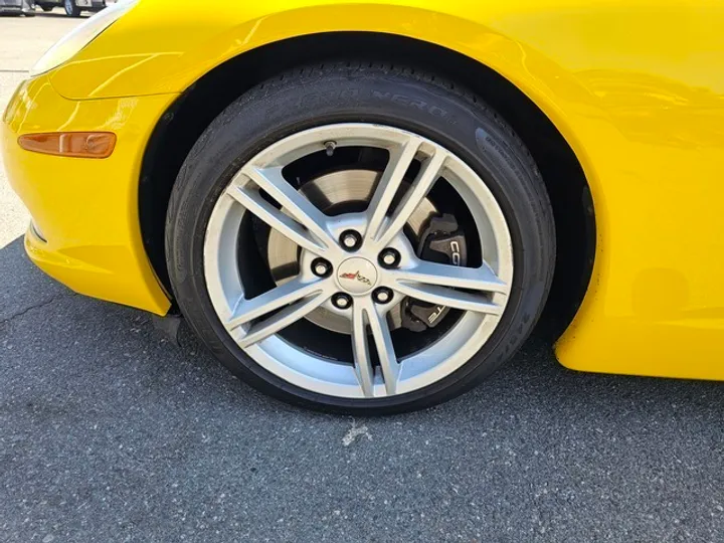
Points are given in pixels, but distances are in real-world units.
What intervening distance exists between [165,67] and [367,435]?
3.66ft

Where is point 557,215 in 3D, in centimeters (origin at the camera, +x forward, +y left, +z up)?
(157, -54, 15)

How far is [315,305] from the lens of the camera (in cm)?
157

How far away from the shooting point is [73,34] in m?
1.60

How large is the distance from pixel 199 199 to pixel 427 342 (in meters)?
0.78

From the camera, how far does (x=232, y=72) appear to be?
4.85 ft

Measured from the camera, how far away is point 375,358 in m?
1.73

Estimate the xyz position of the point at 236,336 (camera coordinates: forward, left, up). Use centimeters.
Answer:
(160, 35, -18)

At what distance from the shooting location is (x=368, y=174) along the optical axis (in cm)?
159

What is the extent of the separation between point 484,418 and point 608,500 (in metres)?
0.39

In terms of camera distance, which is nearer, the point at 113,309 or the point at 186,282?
the point at 186,282

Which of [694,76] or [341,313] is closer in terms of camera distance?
[694,76]

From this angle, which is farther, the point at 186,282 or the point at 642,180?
the point at 186,282

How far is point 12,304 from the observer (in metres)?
2.18

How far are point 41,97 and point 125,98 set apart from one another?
0.28 metres

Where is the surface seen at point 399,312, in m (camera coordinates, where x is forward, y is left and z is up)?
(1.70, -0.11, -0.12)

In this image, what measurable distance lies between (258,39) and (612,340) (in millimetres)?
1153

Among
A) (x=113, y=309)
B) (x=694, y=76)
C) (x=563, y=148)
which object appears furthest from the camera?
(x=113, y=309)

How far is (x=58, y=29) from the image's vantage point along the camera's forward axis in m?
10.9

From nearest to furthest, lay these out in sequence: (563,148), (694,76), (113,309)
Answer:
(694,76) < (563,148) < (113,309)

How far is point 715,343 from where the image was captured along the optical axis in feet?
4.71

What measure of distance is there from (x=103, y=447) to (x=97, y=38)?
1090mm

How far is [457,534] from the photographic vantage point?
138cm
